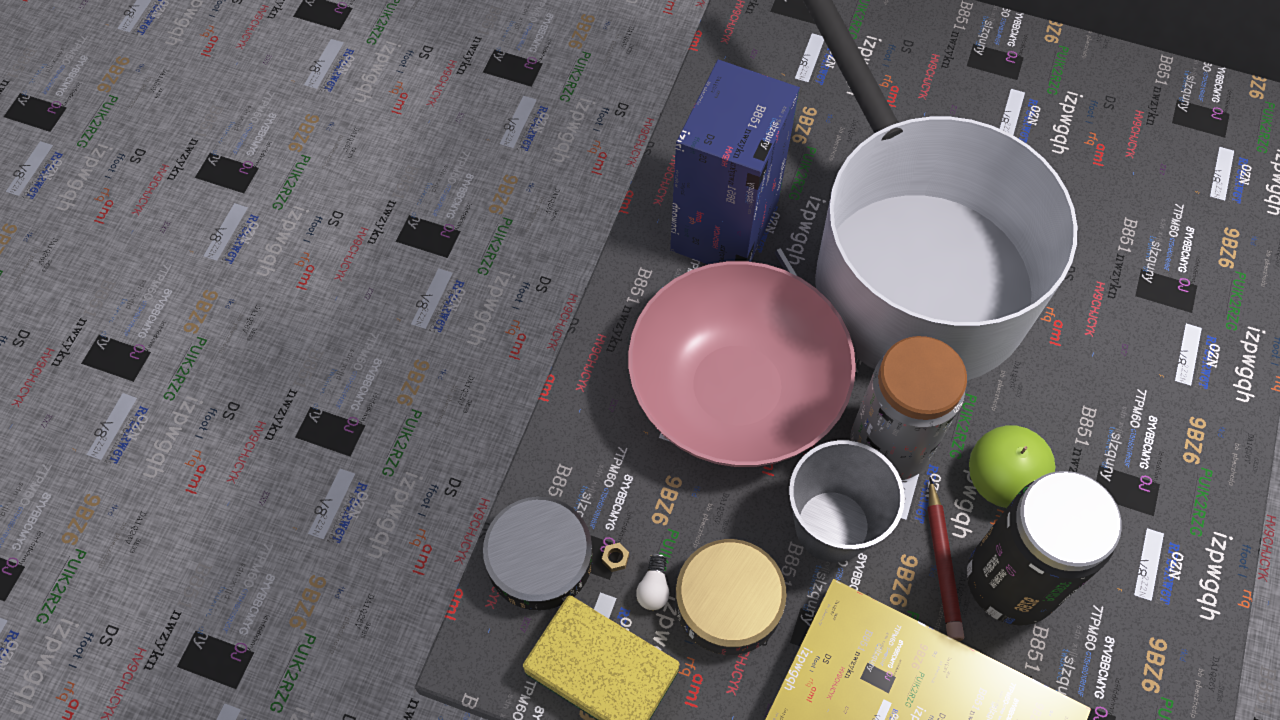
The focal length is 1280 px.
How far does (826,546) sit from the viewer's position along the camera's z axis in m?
0.97

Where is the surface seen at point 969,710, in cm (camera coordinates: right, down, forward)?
(24.3, 25.9, 94.7)

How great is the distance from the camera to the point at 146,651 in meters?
1.79

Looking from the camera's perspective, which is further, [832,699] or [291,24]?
[291,24]

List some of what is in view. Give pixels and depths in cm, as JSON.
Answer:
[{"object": "bulb", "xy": [654, 585], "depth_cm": 99.7}, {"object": "sponge", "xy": [600, 665], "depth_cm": 96.8}]

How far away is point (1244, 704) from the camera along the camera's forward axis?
5.809ft

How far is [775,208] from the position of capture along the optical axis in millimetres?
1180

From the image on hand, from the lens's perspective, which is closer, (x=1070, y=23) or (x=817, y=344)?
(x=817, y=344)

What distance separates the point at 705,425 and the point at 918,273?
9.60 inches

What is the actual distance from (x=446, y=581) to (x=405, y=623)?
0.267 ft

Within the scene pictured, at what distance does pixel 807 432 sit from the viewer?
3.465 feet

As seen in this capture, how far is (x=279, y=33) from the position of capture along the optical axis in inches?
89.65

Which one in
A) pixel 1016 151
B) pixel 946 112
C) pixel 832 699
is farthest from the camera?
pixel 946 112

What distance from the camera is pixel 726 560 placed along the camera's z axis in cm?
99.6

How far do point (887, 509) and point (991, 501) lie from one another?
0.09 meters

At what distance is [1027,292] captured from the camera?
1.14 metres

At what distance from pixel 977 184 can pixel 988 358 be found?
173mm

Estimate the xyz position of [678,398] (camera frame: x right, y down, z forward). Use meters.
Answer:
(0.033, 0.033, 1.088)
